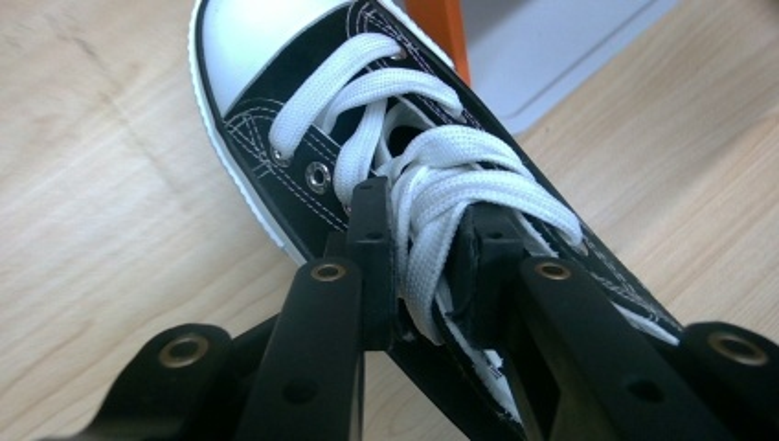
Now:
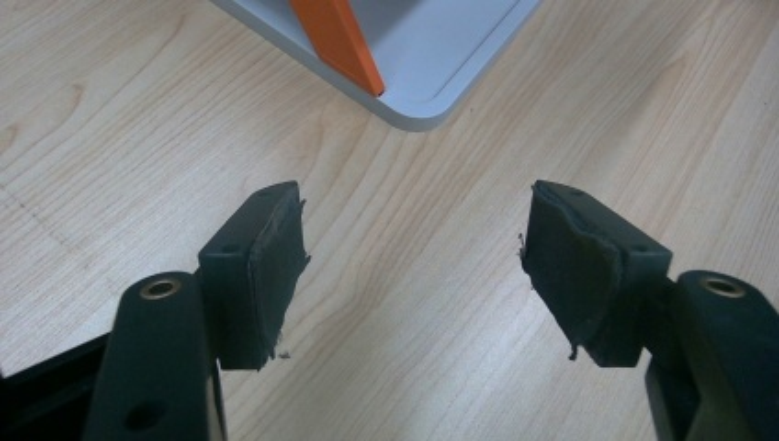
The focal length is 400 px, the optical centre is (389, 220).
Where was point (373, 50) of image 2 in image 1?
[471, 48]
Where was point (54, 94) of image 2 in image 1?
[177, 40]
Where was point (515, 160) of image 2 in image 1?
[573, 189]
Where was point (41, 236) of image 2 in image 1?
[160, 173]
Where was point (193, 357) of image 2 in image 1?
on the gripper
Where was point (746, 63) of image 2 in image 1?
out of view
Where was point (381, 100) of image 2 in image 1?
hidden
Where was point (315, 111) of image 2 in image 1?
hidden
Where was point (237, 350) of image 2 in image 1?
on the gripper
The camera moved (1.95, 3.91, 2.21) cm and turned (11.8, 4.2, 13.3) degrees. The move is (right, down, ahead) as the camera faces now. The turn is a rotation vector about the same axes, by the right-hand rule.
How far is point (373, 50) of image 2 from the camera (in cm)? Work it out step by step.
In image 1: (471, 48)
Lens distortion: small
Corrected for the turn = (471, 48) rotated by (-11.8, -4.2, -13.3) degrees = (407, 130)
Parallax in y = 130 - 50 = 80 px
Pixels from centre = 130 - 220 = -90 px
Depth = (focal length * move down - pixels from centre * move ahead) / parallax = (400 * 3.91 - (-90) * 2.21) / 80 = (1564 - (-198.9)) / 80 = 1762.9 / 80 = 22.0 cm
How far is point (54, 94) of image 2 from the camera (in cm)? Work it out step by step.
In image 1: (177, 40)
Lens distortion: small
Corrected for the turn = (177, 40) rotated by (-11.8, -4.2, -13.3) degrees = (125, 180)
Parallax in y = 180 - 94 = 86 px
Pixels from centre = 180 - 220 = -40 px
Depth = (focal length * move down - pixels from centre * move ahead) / parallax = (400 * 3.91 - (-40) * 2.21) / 86 = (1564 - (-88.4)) / 86 = 1652.4 / 86 = 19.2 cm
